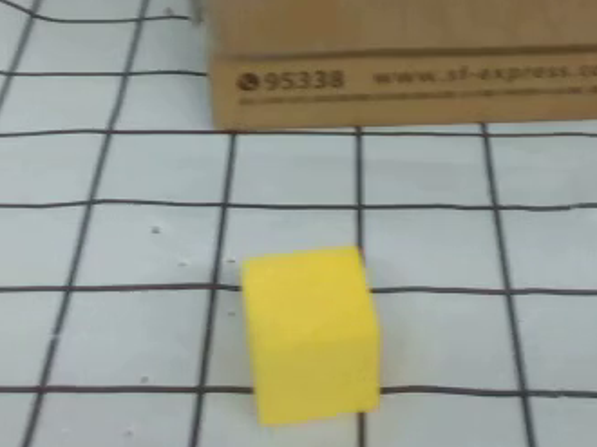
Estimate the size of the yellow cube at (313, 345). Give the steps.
Physical size ≈ 5.0 cm
Edges: (303, 252), (321, 418)
Size in pixels = sqrt((321 - 303)^2 + (418 - 252)^2) = 167 px
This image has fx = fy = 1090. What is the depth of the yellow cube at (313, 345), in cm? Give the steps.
Distance from the camera = focal length * physical size / size in pixels = 1090 * 5.0 / 167 = 32.6 cm
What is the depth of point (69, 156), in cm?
42.7
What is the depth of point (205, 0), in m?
0.397
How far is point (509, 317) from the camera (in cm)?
36.0
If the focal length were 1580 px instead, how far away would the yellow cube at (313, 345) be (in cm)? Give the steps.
Distance from the camera = focal length * physical size / size in pixels = 1580 * 5.0 / 167 = 47.3 cm
